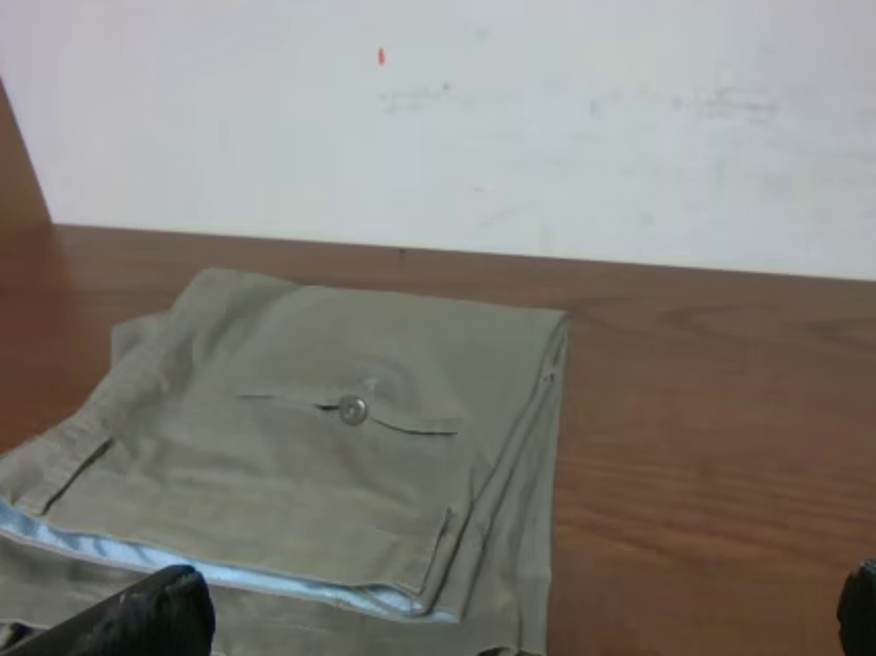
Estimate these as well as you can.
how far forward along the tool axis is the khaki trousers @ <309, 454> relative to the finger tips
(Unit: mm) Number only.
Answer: 207
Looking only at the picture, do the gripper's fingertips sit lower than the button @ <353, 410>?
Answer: yes
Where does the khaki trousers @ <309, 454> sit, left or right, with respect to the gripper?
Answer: left
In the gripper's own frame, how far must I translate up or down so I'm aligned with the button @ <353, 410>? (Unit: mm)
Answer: down by 114
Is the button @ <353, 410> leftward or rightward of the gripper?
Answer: left
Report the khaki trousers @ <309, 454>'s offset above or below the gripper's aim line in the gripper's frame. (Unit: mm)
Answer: down by 115
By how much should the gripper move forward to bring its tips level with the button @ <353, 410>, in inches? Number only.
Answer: 9.7
